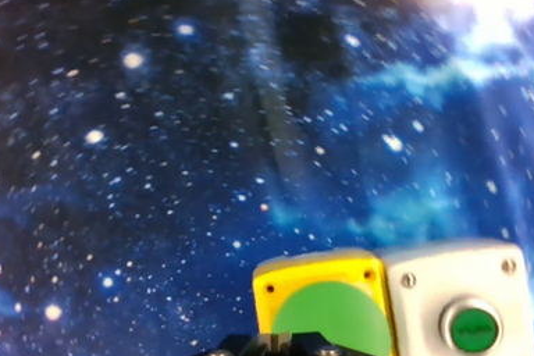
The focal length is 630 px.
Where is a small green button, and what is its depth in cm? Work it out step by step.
Pixel: (474, 326)
Edge pixels: (449, 330), (498, 330)
Span in pixels = 498 − 449 = 49 px
True span ≈ 2.4 cm
Depth = focal length × true span ÷ span in pixels = 630 × 2.4 ÷ 49 = 30.9 cm
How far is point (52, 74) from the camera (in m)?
0.392
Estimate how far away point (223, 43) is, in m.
0.393
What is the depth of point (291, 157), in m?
0.394
